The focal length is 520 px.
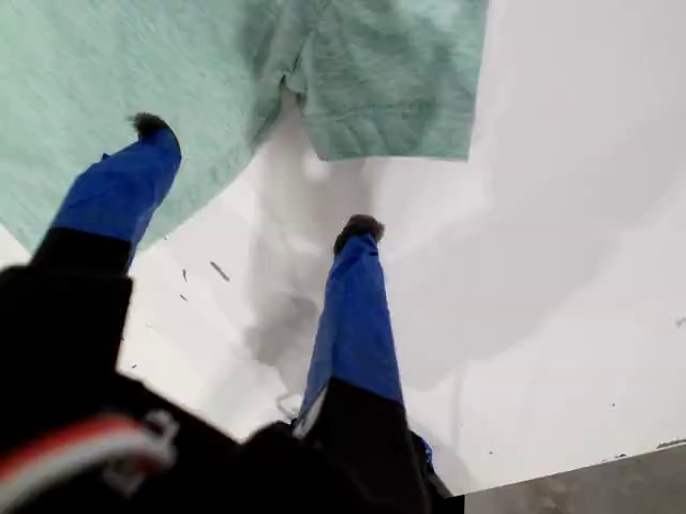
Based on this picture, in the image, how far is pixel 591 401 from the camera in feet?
0.993

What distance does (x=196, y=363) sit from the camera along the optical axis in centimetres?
37.3

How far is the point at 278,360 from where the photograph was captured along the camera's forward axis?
35.1 cm

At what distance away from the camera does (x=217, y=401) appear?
1.283ft

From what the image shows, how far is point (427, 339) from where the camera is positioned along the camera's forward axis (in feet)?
0.975

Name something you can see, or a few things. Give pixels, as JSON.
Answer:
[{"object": "sleeve", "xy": [392, 97]}]

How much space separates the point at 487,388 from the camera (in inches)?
12.24

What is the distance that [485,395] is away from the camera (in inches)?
12.43
